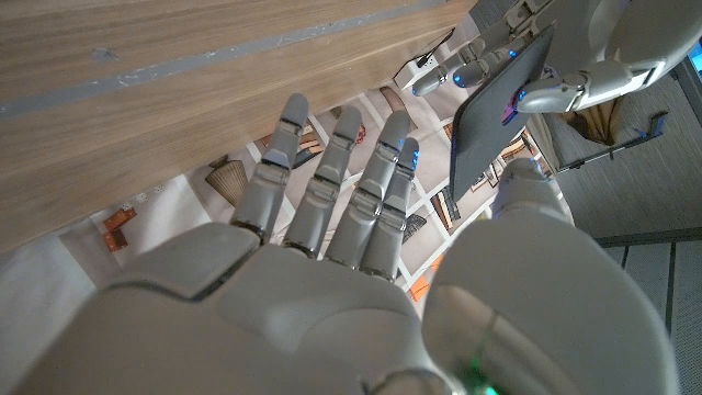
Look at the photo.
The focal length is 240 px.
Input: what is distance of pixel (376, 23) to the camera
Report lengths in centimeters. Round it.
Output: about 44cm
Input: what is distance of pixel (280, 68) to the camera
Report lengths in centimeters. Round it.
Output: about 37cm
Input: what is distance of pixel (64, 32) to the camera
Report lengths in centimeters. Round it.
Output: about 18cm
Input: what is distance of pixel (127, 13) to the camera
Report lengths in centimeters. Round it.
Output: about 19cm
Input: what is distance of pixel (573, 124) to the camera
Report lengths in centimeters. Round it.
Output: about 145cm
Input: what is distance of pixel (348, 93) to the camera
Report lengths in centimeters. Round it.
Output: about 65cm
